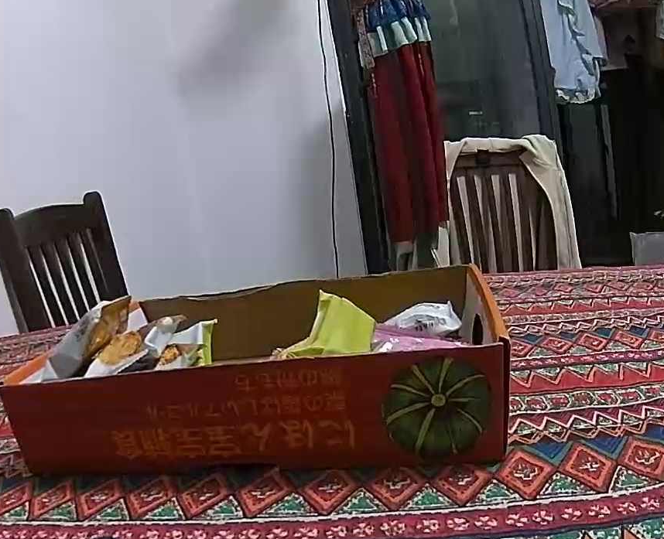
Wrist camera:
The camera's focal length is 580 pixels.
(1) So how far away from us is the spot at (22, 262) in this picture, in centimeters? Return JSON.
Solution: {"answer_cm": 100.3}
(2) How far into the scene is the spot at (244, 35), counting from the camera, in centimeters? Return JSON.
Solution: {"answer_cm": 197.1}
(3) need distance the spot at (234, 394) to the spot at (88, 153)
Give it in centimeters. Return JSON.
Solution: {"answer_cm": 126.4}
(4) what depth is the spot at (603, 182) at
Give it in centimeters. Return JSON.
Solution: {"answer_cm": 323.2}
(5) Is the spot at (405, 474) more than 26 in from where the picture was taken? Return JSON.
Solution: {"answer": false}
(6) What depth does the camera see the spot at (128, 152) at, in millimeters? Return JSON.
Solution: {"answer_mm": 1596}
